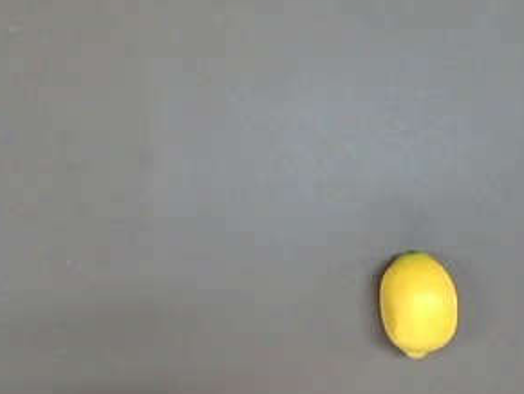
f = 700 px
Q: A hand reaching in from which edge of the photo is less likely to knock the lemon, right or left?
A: left
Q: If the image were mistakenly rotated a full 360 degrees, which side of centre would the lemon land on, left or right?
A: right
